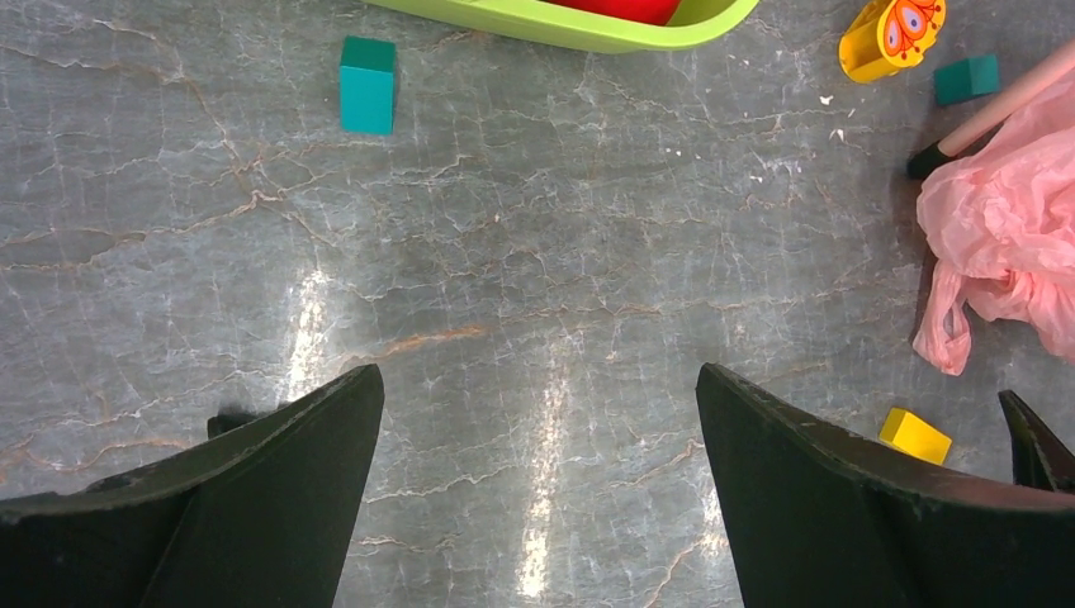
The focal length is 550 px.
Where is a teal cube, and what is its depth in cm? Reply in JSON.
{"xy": [368, 60], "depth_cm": 27.1}
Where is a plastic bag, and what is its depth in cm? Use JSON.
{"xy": [998, 195], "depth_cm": 30.9}
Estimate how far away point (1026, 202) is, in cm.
30.4
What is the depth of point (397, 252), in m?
0.297
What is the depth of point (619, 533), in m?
0.340
